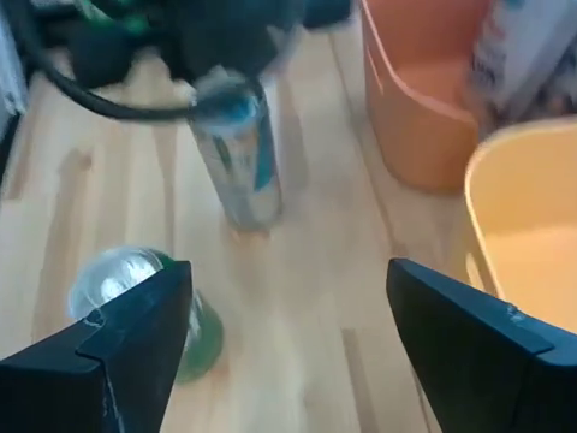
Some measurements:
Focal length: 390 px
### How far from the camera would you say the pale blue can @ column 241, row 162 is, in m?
Depth: 0.273 m.

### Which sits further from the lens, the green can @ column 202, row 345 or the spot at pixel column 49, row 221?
Farther: the spot at pixel column 49, row 221

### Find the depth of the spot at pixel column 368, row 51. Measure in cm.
It's 31.5 cm away.

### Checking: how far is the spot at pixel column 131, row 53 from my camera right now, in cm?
I'd estimate 22.9 cm.

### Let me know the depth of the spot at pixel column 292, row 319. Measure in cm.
Close to 30.7 cm.

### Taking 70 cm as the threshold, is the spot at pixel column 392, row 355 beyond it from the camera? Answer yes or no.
No

